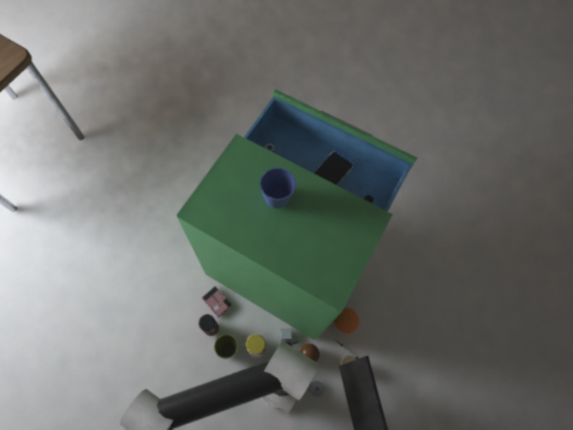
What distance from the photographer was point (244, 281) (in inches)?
49.33

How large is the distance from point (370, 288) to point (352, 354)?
0.780ft

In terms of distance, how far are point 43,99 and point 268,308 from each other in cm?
132.3

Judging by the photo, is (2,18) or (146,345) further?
(2,18)

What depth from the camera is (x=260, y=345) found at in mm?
1330

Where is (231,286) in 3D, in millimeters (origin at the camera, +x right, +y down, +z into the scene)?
(-187, 242, 1434)

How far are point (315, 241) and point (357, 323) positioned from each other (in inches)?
20.78

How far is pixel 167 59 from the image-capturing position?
6.208 ft

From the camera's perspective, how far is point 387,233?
1.61m

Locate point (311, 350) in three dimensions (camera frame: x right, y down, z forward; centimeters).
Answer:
(8.0, 43.5, 137.5)

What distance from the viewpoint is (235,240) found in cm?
100.4

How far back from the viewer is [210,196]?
104.5 cm

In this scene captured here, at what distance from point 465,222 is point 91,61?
1.72m

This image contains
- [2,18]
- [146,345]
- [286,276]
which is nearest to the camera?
[286,276]

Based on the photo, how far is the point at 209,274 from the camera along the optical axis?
1473 mm

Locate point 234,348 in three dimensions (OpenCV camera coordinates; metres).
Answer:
(-0.174, 0.449, 1.424)

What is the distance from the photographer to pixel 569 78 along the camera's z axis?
193.9 cm

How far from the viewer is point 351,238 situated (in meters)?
1.02

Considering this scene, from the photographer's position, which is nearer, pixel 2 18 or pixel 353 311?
pixel 353 311

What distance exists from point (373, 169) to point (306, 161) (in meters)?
0.19

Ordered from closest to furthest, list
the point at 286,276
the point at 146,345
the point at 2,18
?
the point at 286,276 → the point at 146,345 → the point at 2,18

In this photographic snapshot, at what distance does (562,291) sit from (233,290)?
1.17 metres
